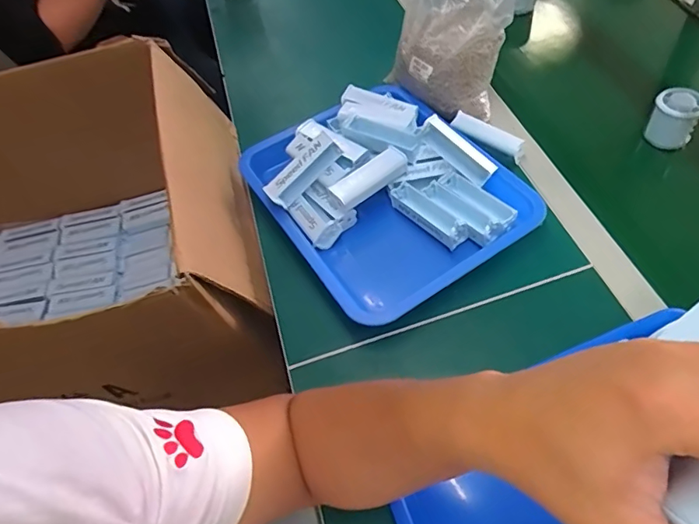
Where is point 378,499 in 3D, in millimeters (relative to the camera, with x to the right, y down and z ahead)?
(21, 166, 344)

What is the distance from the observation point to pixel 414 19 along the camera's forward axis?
65.7 cm

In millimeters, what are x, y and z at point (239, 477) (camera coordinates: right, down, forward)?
(-69, 137, 320)

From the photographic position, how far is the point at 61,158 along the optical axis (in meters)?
0.842

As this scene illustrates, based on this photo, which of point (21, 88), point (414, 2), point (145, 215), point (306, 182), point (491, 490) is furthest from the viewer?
point (145, 215)

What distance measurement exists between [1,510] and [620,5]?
1.813 meters

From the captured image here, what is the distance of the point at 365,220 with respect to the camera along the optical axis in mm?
618

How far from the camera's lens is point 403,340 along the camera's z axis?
52.3cm

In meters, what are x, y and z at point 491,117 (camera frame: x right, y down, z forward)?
(0.206, -0.209, 0.692)

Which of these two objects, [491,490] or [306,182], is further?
[306,182]

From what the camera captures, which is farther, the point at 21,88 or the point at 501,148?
the point at 21,88

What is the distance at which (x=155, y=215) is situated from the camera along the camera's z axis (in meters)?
0.856

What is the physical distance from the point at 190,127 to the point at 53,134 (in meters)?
0.320

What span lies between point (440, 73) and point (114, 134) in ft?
1.722

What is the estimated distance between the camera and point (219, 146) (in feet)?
2.252

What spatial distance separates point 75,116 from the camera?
30.62 inches

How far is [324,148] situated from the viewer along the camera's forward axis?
580 mm

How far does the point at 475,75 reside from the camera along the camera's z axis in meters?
0.643

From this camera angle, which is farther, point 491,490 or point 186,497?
point 491,490

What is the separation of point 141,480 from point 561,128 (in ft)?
4.832

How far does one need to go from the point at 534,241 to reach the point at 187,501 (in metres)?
0.413

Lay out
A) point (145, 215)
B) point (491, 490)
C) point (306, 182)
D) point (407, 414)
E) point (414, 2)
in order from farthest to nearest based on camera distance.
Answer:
point (145, 215)
point (414, 2)
point (306, 182)
point (491, 490)
point (407, 414)

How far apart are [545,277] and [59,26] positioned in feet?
3.959
